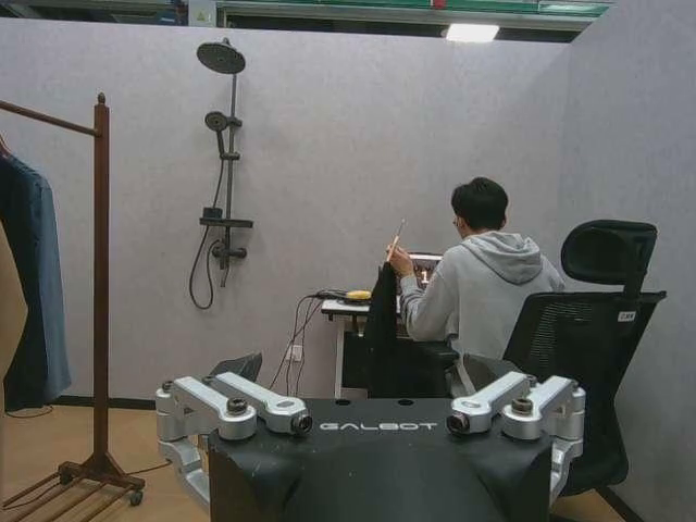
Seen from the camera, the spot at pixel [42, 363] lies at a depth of 1.05 meters.
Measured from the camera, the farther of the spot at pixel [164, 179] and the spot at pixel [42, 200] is the spot at pixel [164, 179].
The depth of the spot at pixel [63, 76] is 2.30 meters.
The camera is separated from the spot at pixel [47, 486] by 1.67 meters.
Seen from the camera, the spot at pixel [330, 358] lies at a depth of 2.32 meters.
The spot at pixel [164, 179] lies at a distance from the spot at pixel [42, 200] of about 1.27 meters.
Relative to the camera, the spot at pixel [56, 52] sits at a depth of 2.30 meters.
